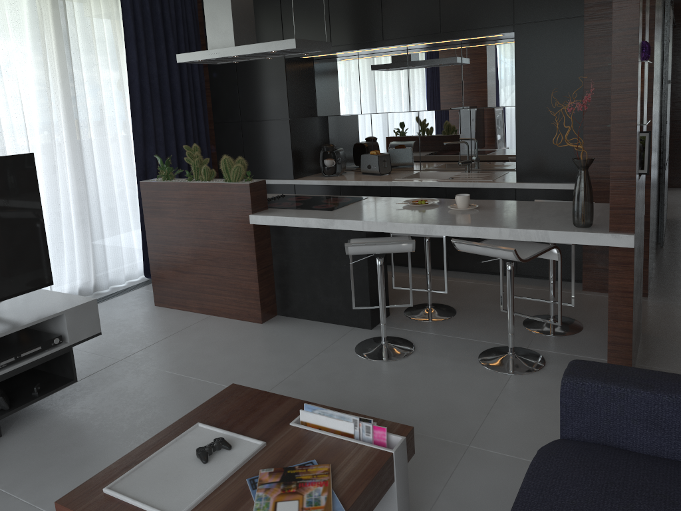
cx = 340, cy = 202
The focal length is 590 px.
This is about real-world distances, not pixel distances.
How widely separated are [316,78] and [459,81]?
1.44 m

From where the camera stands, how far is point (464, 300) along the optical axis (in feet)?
13.7

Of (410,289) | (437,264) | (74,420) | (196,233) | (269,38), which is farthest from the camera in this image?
(269,38)

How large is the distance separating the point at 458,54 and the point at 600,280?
216cm

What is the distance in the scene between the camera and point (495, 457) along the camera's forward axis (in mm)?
2362

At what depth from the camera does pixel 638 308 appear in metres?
3.16

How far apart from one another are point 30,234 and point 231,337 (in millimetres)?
1371

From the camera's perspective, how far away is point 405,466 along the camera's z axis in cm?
194

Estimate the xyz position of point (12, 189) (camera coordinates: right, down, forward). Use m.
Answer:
(-1.62, -0.06, 2.91)

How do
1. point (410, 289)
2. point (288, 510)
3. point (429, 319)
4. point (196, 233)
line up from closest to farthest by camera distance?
1. point (288, 510)
2. point (410, 289)
3. point (429, 319)
4. point (196, 233)

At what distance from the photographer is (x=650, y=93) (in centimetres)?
380

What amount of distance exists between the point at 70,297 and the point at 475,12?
3367mm

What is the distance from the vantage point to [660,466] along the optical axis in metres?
1.75

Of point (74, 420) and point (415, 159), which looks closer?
point (74, 420)

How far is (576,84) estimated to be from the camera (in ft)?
13.6

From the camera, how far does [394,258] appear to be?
511cm

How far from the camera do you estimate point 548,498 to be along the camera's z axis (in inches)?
65.0

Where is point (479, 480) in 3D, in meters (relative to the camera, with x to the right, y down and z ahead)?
(0.53, 1.05, 2.23)

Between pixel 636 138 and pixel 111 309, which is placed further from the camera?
pixel 111 309

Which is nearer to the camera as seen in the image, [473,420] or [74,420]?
[473,420]

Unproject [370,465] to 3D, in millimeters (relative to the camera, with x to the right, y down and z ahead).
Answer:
(91, 806, 1805)

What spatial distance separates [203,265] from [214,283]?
0.49 feet

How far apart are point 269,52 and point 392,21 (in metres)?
1.26
